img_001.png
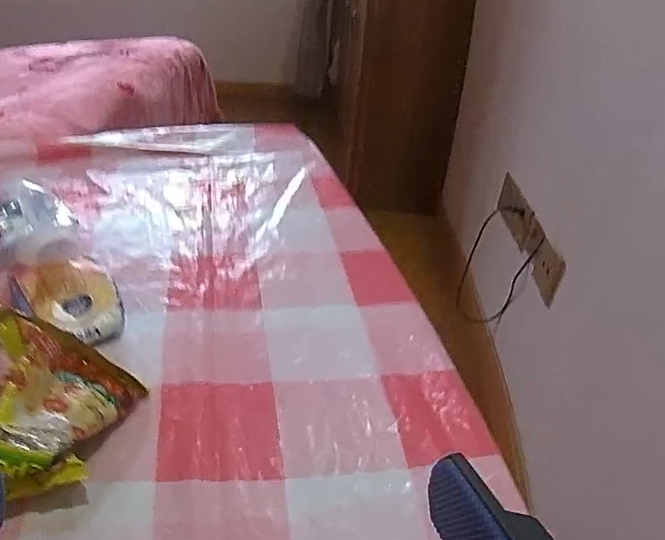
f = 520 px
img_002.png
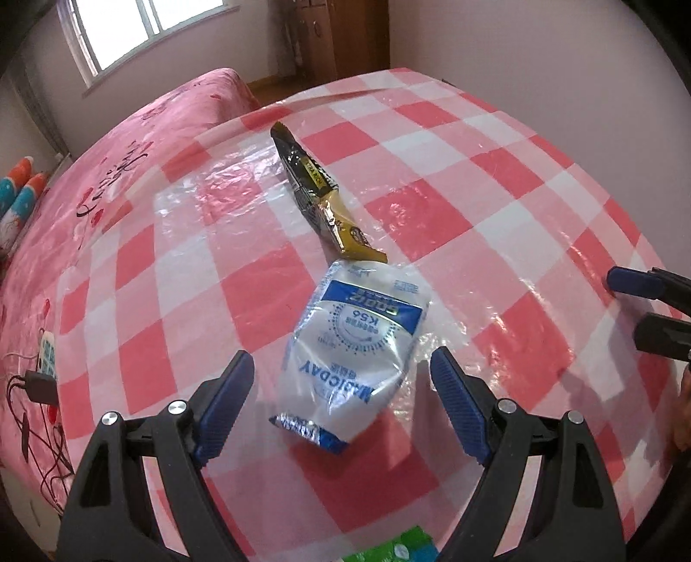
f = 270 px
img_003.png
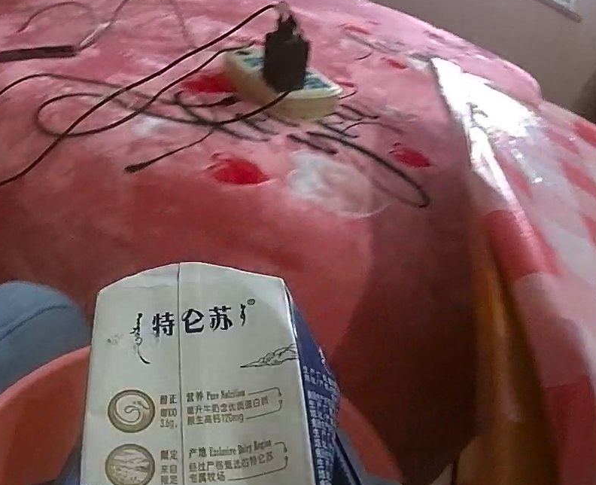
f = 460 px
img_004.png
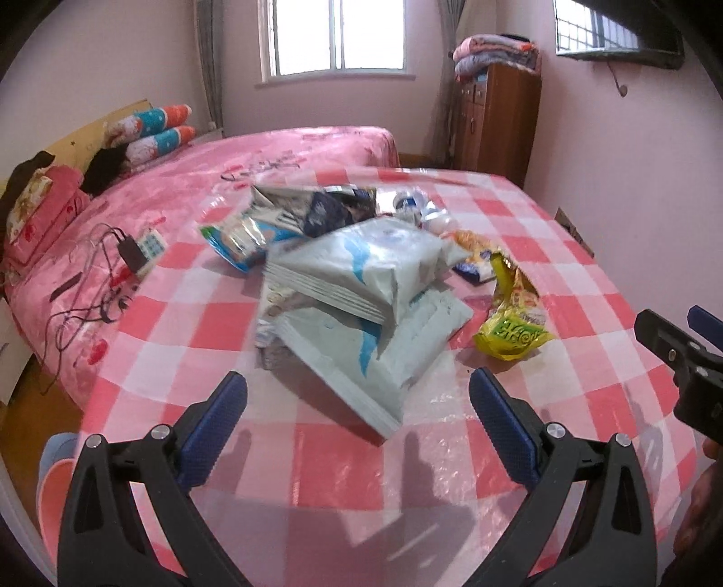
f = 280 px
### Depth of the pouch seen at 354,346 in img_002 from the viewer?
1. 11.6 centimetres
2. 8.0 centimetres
1

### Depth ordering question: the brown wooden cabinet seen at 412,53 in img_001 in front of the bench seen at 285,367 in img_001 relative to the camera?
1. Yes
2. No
2

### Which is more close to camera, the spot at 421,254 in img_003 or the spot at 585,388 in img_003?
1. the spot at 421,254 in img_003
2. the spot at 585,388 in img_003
2

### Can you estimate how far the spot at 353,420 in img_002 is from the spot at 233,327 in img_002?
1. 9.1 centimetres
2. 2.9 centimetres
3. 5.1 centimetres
1

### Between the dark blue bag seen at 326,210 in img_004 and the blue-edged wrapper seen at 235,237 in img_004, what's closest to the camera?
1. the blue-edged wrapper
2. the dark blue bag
2

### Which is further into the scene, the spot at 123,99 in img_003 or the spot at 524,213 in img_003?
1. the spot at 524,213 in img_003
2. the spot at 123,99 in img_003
2

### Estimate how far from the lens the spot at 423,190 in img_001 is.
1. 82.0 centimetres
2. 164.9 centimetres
2

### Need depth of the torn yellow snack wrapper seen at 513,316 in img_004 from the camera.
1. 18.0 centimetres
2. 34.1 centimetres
1

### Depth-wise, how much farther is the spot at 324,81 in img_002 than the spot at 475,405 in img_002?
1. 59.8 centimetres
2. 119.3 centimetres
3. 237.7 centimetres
2

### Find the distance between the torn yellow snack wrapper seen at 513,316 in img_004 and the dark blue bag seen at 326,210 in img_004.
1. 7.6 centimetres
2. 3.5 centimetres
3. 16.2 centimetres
3

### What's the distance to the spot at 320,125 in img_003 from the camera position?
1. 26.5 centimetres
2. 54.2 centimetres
2

